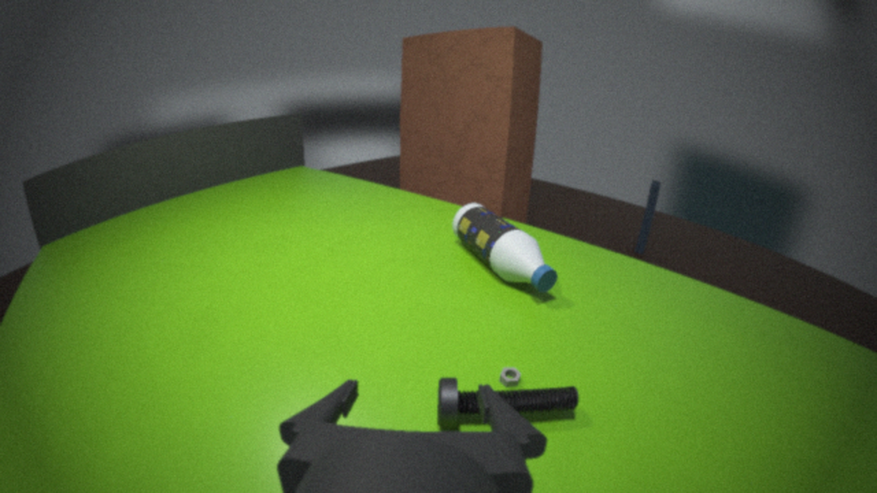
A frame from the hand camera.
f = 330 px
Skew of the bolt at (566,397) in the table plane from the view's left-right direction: 1°
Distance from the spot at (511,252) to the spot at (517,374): 0.163 m
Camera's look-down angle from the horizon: 25°
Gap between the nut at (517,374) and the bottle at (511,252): 0.116 m
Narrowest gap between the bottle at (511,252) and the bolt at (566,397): 0.143 m
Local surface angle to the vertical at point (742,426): 90°
